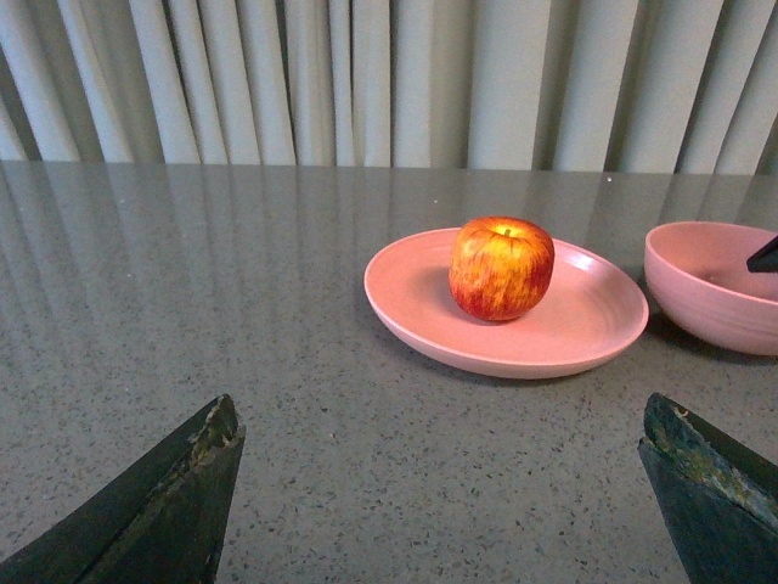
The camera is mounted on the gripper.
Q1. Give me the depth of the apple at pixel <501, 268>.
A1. 0.304 m.

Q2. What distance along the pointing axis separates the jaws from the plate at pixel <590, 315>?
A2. 0.218 m.

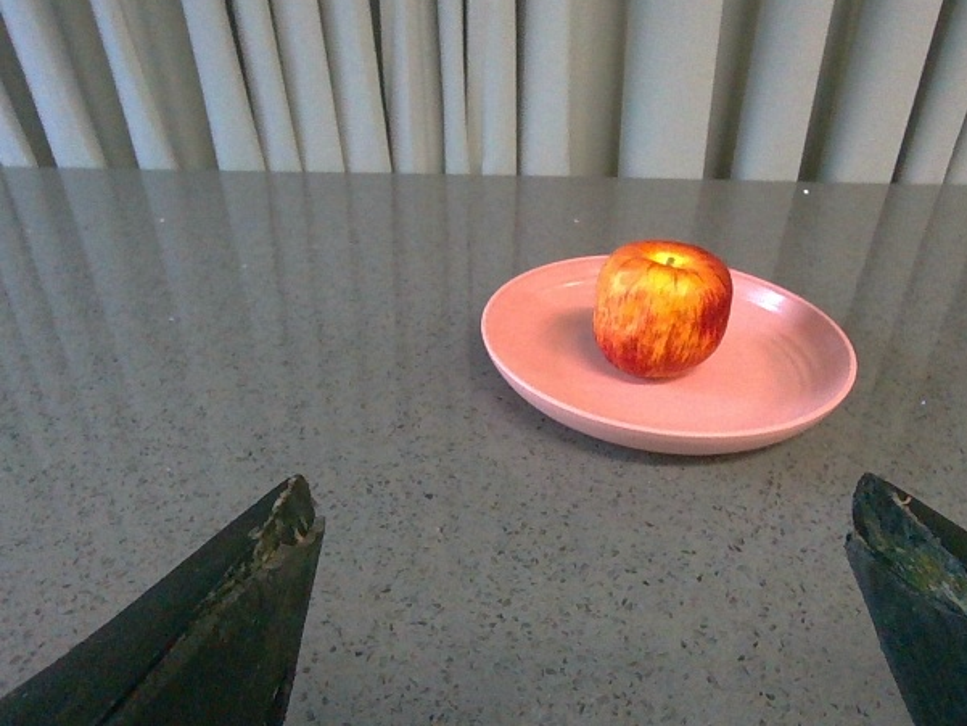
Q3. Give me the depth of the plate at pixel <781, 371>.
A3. 0.349 m.

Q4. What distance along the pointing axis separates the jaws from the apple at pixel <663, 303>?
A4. 0.196 m.

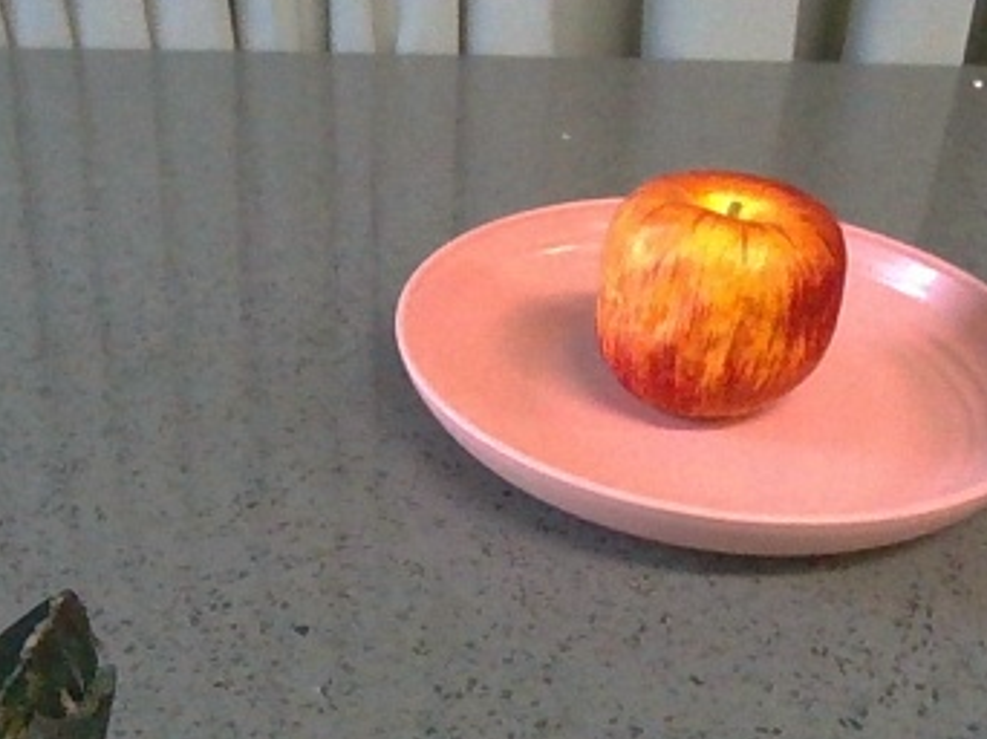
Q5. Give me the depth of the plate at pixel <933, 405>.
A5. 0.349 m.

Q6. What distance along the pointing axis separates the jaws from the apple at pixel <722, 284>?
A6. 0.196 m.

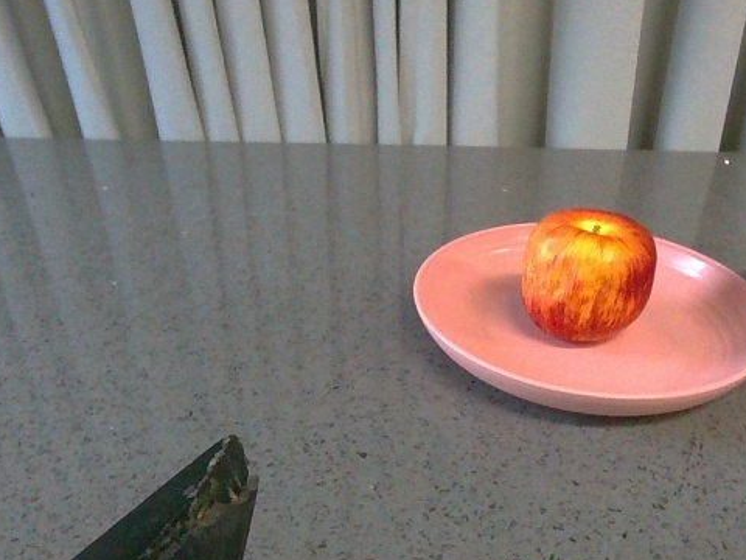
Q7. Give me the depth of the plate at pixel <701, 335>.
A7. 0.349 m.

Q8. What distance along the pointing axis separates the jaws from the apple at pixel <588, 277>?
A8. 0.195 m.

